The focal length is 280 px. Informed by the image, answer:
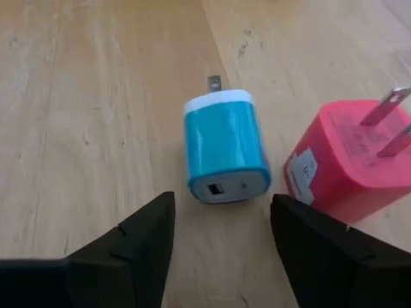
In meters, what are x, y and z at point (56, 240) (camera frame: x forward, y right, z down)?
(0.100, -0.055, 0.032)

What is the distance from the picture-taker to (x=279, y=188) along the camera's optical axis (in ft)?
0.398

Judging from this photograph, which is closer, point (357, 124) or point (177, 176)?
point (357, 124)

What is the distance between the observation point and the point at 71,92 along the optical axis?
0.450ft

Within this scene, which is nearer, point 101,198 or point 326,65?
point 101,198

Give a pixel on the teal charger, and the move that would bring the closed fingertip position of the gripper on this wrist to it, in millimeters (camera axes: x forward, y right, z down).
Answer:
[225, 147], offset (-16, 0, -21)

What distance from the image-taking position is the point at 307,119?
144mm

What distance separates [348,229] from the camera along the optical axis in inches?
2.93

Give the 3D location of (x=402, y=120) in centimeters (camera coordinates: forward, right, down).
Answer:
(9.0, 6.3, -1.1)

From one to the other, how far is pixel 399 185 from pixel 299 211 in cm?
2.8

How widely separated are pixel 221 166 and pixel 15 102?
0.359 ft

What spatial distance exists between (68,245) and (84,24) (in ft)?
0.437

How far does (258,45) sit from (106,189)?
0.125m

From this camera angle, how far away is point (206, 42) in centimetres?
16.8

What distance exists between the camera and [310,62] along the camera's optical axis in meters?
0.169

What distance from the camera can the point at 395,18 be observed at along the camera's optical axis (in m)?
0.205

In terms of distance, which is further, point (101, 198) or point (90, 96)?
point (90, 96)

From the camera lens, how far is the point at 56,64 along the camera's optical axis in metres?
0.146
